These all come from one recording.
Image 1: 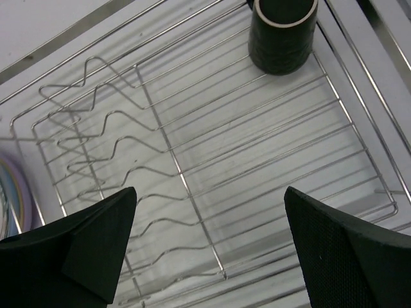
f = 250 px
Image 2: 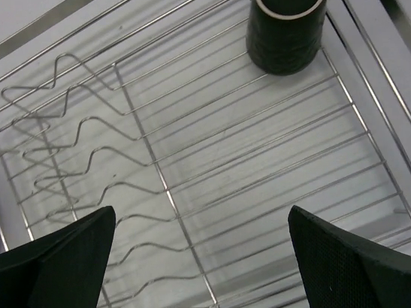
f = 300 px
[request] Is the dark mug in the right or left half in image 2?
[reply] Right.
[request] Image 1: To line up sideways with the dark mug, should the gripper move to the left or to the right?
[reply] Right.
